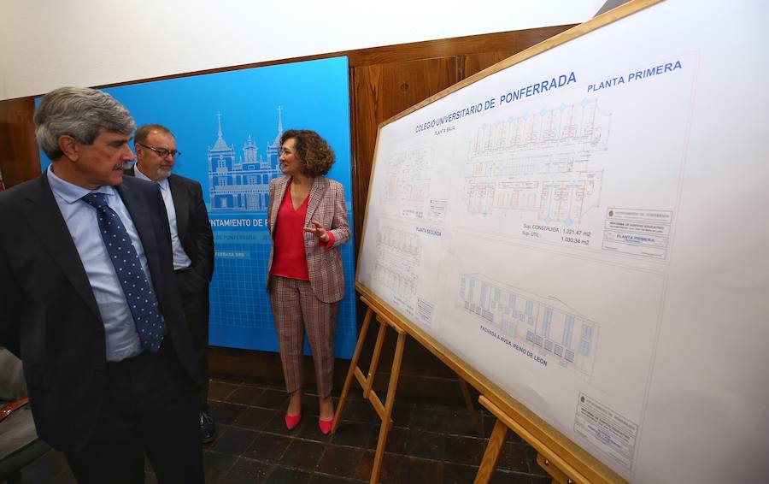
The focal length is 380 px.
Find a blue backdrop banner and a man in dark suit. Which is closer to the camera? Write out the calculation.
Blue backdrop banner: at (245, 170), depth ≈ 232.3 cm
Man in dark suit: at (182, 242), depth ≈ 182.8 cm
Compare the depths: 182.8 < 232.3
Answer: man in dark suit
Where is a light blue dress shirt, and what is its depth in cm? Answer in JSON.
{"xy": [101, 262], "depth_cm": 119.0}
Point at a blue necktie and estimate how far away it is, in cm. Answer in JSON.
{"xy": [128, 274], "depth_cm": 120.9}
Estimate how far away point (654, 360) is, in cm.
80.8
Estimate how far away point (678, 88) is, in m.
0.792
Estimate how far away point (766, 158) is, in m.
0.711
